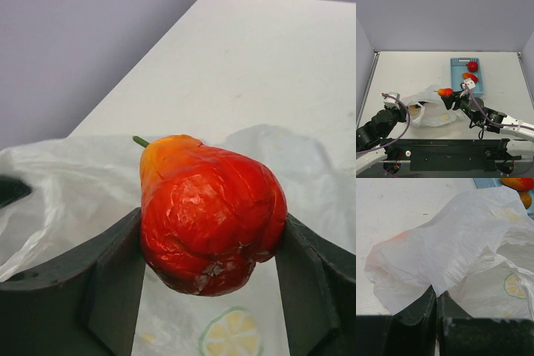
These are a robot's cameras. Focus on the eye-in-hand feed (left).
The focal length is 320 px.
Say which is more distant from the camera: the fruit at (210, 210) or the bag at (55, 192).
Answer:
bag
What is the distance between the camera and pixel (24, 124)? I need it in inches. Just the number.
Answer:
26.3
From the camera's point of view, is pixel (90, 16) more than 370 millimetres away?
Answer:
Yes
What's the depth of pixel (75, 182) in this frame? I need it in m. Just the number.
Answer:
0.242
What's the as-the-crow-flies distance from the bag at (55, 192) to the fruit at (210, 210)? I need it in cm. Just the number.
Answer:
16.5
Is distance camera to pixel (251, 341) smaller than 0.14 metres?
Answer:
No
